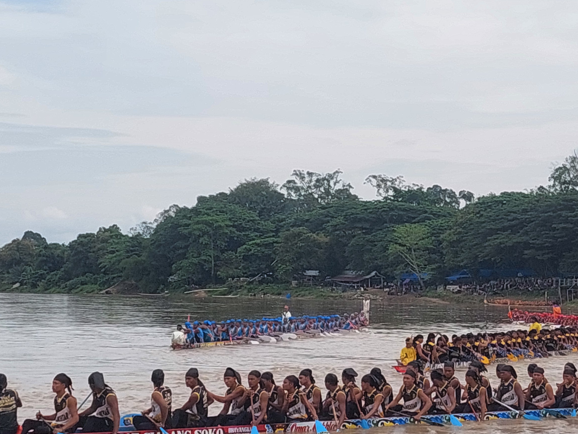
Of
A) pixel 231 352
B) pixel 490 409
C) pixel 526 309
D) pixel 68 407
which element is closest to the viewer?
pixel 68 407

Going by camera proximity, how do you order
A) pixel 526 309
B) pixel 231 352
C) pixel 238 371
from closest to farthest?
1. pixel 238 371
2. pixel 231 352
3. pixel 526 309

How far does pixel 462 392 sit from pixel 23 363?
1838cm

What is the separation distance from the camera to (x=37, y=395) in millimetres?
24134

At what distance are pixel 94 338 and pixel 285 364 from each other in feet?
48.3

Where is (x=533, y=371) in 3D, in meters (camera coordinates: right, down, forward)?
(4.52, 2.87, 19.09)

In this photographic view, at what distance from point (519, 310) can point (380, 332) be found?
68.4 ft

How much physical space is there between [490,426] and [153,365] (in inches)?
657

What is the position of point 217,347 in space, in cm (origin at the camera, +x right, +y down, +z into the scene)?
(-276, 509, 4101)

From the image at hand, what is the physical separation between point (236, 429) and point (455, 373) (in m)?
13.8

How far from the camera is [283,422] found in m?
16.9

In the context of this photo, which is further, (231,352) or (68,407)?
(231,352)

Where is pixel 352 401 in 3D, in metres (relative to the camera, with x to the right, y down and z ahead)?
(1.07, 3.09, 17.44)

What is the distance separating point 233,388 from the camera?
16.7 meters

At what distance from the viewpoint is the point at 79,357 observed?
35.8 metres

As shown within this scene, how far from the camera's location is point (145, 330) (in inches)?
2098

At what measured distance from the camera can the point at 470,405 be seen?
18483 millimetres

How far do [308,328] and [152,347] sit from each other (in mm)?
10028

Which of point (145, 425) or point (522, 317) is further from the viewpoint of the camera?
point (522, 317)

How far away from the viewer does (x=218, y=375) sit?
29.8 m

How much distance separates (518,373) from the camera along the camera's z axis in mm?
30364

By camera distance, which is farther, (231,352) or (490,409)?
(231,352)

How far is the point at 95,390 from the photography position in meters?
15.3
